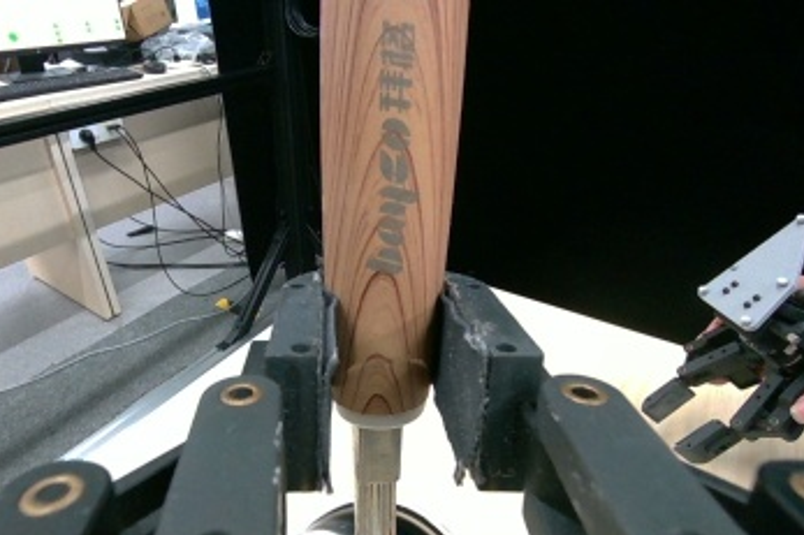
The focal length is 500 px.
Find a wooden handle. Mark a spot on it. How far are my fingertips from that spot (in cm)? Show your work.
Where the fingertips would meet: pixel (385, 307), depth: about 11.2 cm
Wooden handle: pixel (392, 40), depth: about 8.0 cm
Forward = object depth - fingertip depth = 8.0 - 11.2 = -3.2 cm
Right of the fingertips: about -0.2 cm
Down from the fingertips: about -4.4 cm
Total distance = sqrt(forward^2 + right^2 + down^2) = sqrt((-3.2)^2 + (-0.2)^2 + (-4.4)^2) = 5.4 cm
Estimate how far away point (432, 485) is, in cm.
41.0
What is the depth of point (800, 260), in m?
0.329
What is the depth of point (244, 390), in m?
0.072
